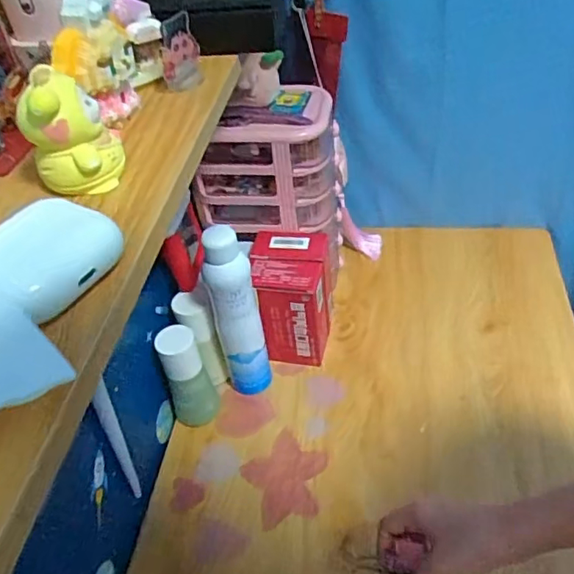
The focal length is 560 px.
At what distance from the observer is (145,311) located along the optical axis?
2.265 feet

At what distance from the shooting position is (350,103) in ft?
2.827

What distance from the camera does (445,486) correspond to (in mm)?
632

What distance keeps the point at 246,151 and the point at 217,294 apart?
19.4cm

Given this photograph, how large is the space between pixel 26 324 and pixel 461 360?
2.147 ft

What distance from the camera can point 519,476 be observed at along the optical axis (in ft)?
2.074

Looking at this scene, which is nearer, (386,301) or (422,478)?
(422,478)

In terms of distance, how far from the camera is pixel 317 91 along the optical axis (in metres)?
0.735

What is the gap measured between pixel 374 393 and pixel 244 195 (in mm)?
309

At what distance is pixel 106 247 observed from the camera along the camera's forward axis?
0.209 meters

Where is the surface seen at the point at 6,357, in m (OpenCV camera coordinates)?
(-0.083, 0.021, 0.168)

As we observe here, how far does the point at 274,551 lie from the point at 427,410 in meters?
0.249

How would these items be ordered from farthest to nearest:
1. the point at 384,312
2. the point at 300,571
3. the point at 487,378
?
the point at 384,312, the point at 487,378, the point at 300,571

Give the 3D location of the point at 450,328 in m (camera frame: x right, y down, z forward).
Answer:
(0.231, 0.058, 0.797)

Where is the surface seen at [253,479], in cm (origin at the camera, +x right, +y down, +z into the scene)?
(-3.8, 22.4, 65.9)

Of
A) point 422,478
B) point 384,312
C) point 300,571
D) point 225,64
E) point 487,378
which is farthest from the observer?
point 384,312

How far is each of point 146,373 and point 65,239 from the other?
1.712 ft

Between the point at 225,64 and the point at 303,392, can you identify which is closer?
the point at 225,64

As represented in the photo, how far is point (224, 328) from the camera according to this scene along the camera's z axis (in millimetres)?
658

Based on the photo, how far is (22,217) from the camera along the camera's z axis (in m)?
0.213

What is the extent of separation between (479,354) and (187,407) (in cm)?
39.0

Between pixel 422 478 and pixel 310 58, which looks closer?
pixel 422 478

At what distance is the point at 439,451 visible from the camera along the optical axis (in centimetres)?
66.3
